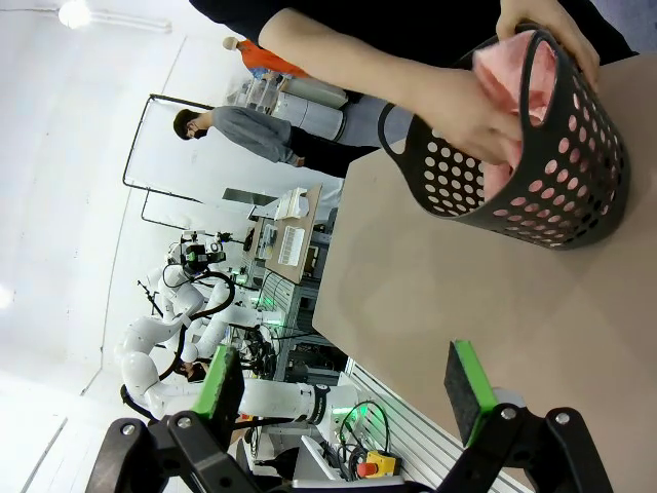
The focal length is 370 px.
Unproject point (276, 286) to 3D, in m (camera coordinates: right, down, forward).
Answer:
(-0.388, 0.233, 2.670)

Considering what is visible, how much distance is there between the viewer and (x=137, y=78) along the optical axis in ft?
12.071

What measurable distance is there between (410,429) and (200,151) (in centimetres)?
369.0

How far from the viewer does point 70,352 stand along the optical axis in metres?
3.767

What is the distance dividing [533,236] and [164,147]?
4010mm

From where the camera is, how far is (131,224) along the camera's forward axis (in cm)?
395.1

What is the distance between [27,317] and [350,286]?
4.626 metres

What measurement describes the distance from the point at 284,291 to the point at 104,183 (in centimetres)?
292.0

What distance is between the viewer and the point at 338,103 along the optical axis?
4158mm

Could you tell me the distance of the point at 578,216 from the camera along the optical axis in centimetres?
34.3

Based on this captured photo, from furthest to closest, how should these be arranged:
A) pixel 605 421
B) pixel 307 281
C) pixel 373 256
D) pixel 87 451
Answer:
pixel 87 451 → pixel 307 281 → pixel 373 256 → pixel 605 421

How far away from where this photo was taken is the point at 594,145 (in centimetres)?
29.5

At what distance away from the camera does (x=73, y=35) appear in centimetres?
324.7

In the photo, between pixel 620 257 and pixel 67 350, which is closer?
pixel 620 257

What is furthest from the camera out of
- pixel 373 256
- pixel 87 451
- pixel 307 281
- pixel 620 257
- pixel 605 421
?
pixel 87 451

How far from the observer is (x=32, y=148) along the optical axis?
130.04 inches

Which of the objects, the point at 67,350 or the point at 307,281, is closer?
the point at 307,281

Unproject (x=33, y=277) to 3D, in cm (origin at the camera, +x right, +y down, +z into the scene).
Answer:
(-363.3, 29.3, 351.0)

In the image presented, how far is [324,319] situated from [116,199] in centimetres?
372.9

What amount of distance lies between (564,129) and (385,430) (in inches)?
35.62

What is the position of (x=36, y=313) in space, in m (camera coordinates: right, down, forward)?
(-3.660, 0.746, 3.558)

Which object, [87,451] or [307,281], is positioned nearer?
[307,281]

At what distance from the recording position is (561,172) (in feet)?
0.993
